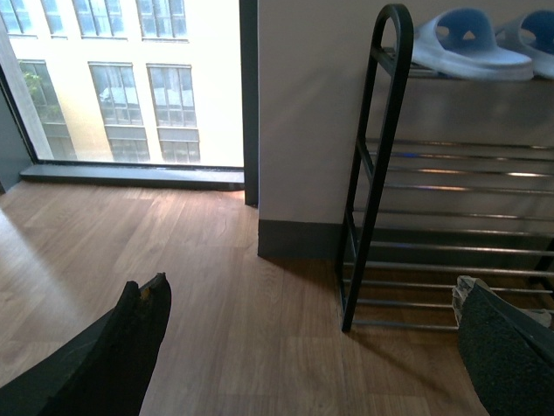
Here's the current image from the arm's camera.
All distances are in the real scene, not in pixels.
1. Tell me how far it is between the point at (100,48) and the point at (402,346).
They're about 121.9 centimetres apart.
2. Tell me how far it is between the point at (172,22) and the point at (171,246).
They're about 68.1 centimetres apart.
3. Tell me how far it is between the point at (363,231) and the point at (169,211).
They're about 66.5 centimetres apart.
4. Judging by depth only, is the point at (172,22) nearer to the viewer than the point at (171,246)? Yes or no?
No.
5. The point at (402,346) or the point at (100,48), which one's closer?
I'd say the point at (402,346).
